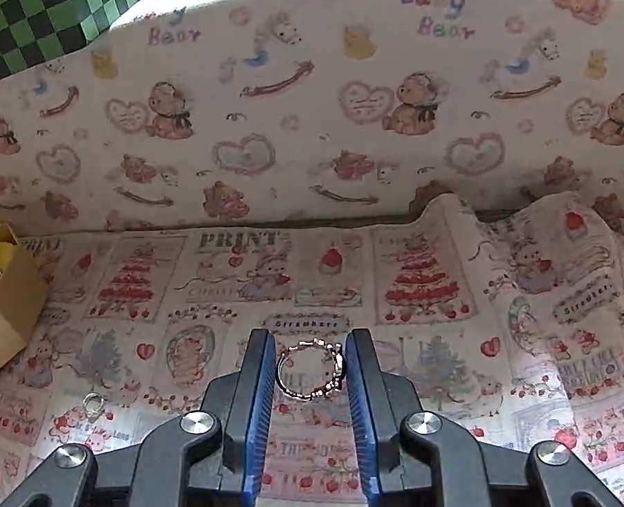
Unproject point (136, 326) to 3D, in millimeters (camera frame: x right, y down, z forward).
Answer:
(-100, 43, 226)

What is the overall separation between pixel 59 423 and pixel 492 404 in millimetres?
216

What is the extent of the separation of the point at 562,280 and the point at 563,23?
5.45 inches

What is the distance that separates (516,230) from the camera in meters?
0.240

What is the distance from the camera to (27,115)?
215 millimetres

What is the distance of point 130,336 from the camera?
22.1 centimetres

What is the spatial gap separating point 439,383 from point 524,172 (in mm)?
140

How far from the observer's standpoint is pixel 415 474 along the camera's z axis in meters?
0.071

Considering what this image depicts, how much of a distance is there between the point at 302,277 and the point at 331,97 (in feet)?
0.330

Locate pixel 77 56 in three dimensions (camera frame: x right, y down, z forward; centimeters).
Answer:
(-12.7, -10.5, 18.6)

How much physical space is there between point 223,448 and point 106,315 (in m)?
0.190

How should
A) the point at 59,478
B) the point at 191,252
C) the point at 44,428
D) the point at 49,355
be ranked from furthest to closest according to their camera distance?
the point at 191,252 → the point at 49,355 → the point at 44,428 → the point at 59,478

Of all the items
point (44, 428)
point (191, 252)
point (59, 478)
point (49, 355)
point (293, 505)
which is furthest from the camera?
point (191, 252)

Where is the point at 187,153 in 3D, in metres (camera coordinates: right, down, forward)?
(-0.073, -0.058, 0.237)

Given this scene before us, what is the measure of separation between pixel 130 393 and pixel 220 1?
0.658 ft

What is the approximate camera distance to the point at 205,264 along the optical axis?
259 millimetres

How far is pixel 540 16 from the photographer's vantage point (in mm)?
162

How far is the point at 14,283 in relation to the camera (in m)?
0.214

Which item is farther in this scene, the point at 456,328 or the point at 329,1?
the point at 456,328

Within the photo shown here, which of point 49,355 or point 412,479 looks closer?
point 412,479

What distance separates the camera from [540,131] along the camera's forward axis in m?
0.212

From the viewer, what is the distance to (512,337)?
175 mm

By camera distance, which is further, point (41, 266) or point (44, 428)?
point (41, 266)
